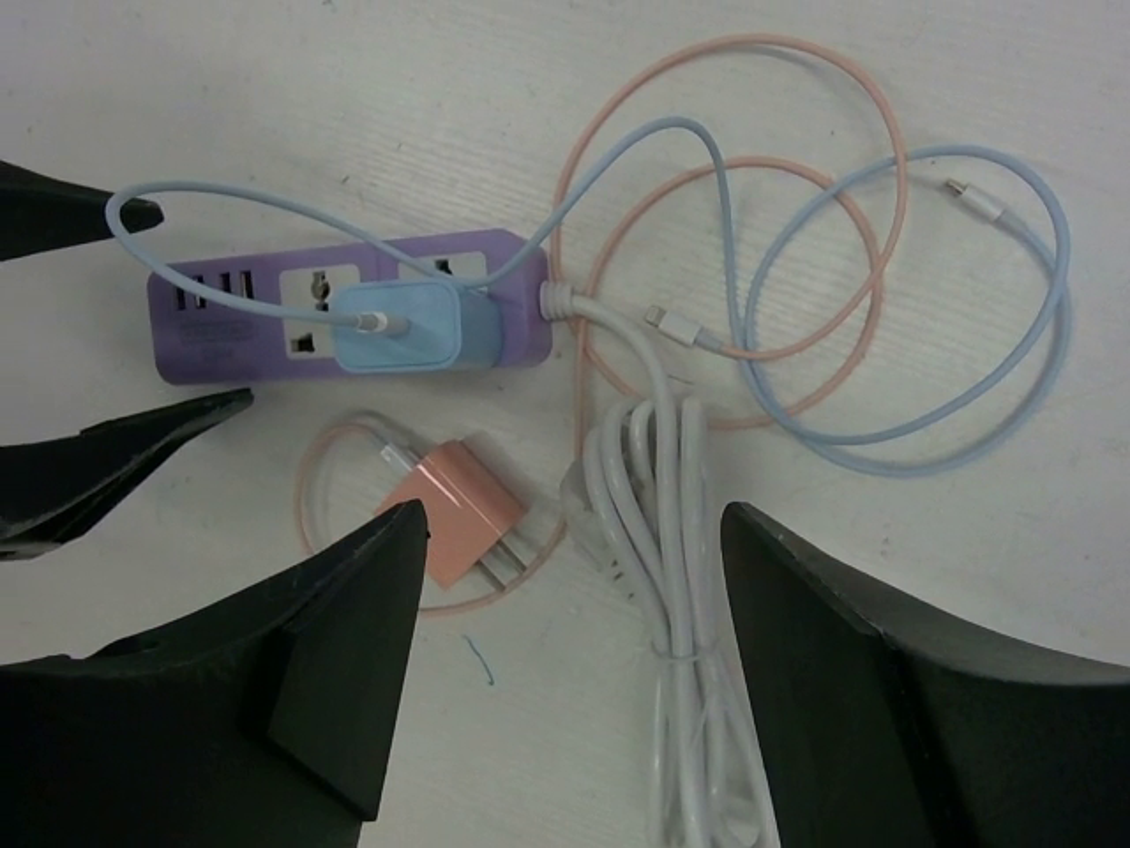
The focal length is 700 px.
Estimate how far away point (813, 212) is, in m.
0.247
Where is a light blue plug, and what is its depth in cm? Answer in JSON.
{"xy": [452, 318], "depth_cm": 20.4}
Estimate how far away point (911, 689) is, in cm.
6.6
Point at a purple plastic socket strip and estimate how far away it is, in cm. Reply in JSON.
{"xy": [205, 343], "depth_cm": 27.1}
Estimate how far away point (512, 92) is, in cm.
26.5
